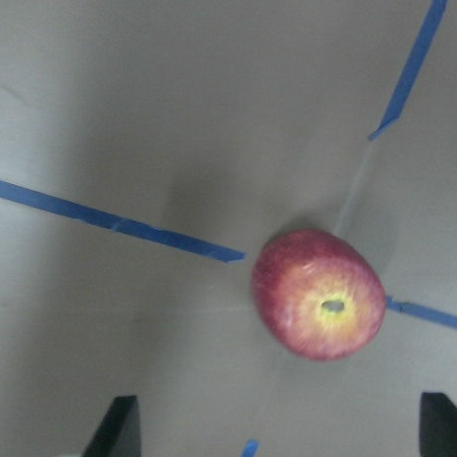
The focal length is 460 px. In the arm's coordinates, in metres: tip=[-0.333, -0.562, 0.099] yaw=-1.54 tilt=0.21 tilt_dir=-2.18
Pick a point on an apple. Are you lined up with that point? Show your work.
Apple: pixel (319, 294)
Spot straight below the gripper: (229, 289)
Offset right in the image ≈ 0.041 m
Offset up in the image ≈ 0.009 m
Image right, in the arm's axes = (cos(yaw), sin(yaw)) = (cos(-1.54), sin(-1.54)) = (0.031, -1.000)
Image up, in the arm's axes = (-sin(yaw), cos(yaw)) = (1.000, 0.031)
Move = offset right × image right + offset up × image up = 0.041 × (0.031, -1.000) + 0.009 × (1.000, 0.031) = (0.010, -0.041) m
Goal = tip + move = (-0.333, -0.562) + (0.010, -0.041) = (-0.323, -0.603) m
Distance to move = √(0.010² + (-0.041)²) = 0.042 m
Lined up (within 0.02 m)? 0.042 ≥ 0.02, so no
